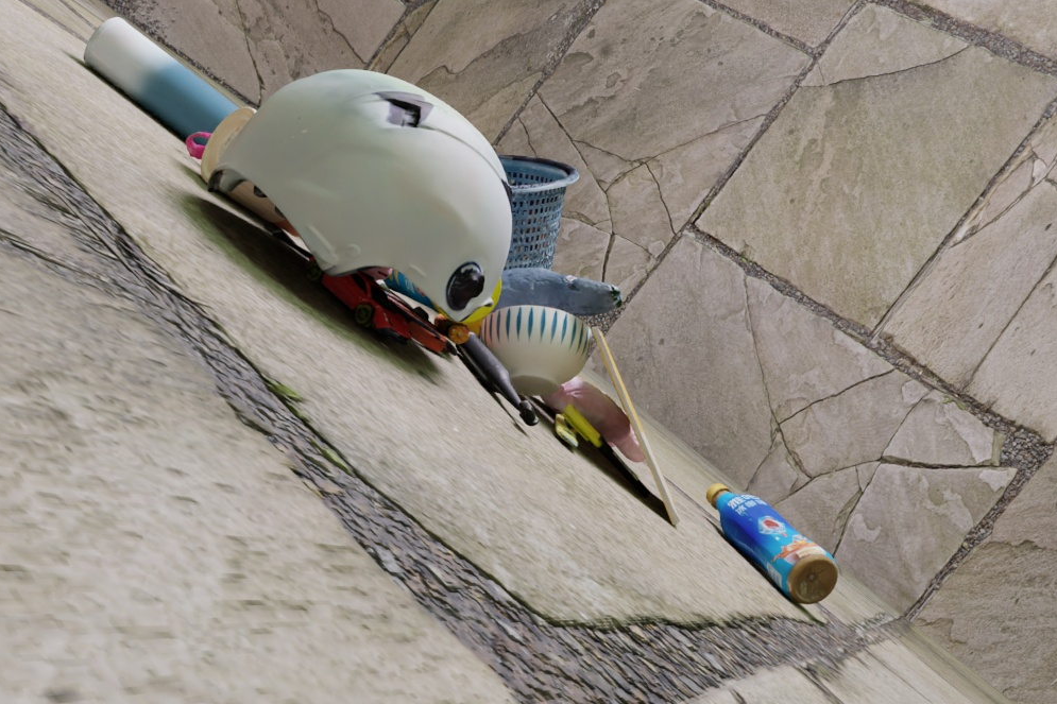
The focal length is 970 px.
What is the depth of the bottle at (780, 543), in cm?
114.4
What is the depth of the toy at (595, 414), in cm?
112.2
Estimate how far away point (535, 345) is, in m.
0.984
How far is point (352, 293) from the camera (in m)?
0.857
